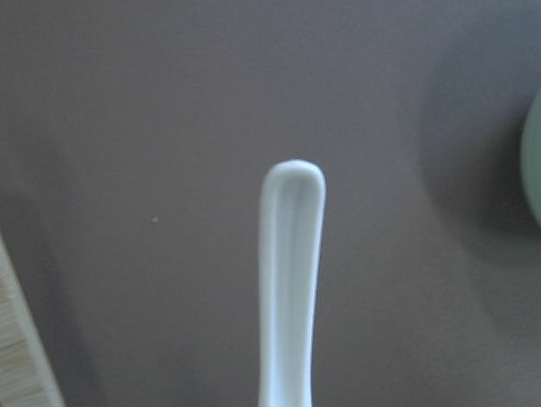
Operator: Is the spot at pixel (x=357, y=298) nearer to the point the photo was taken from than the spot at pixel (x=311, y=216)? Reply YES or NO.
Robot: NO
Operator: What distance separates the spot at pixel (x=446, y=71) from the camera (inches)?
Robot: About 10.8 inches.
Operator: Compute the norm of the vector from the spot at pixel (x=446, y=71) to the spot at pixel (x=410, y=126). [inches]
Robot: Around 1.4 inches, point to point.
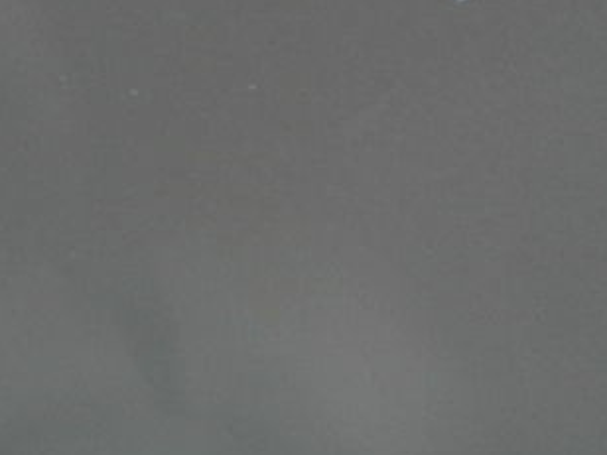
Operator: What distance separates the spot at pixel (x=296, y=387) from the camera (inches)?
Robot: About 8.4 inches.
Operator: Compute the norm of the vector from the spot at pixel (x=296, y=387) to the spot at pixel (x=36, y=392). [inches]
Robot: Around 2.8 inches, point to point.
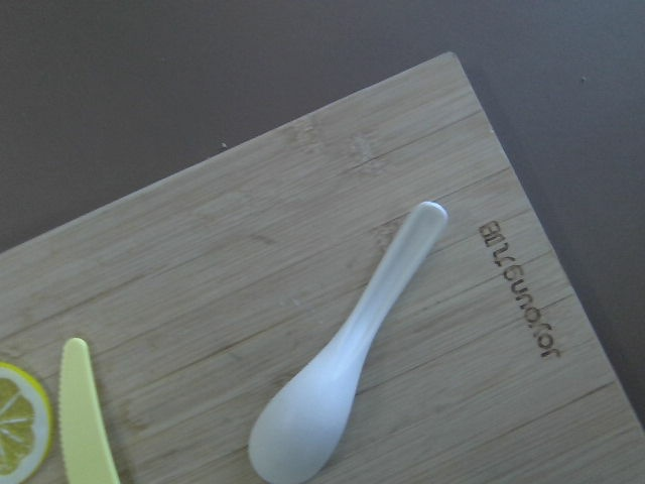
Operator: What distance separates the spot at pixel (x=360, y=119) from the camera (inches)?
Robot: About 8.9 inches.
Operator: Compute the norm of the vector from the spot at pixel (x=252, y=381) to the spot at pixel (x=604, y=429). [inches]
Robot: Around 6.5 inches, point to point.
